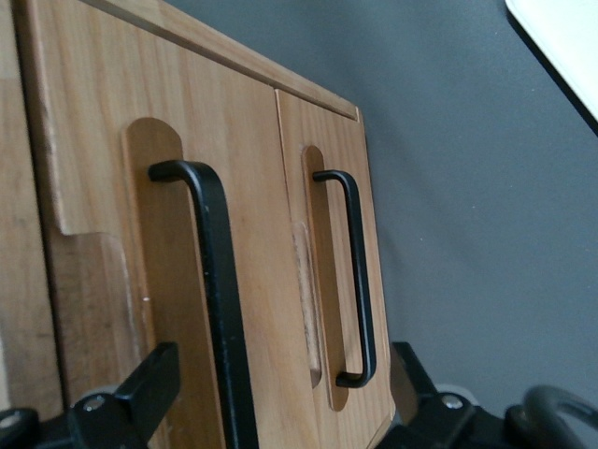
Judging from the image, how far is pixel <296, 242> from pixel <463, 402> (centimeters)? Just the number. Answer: 17.1
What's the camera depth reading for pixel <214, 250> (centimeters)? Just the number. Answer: 13.6
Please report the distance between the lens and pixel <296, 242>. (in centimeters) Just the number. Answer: 25.4
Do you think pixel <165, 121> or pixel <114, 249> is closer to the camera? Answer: pixel <114, 249>
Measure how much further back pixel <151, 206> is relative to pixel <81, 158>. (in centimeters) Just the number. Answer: 2.2
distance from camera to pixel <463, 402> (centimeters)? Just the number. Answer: 9.3
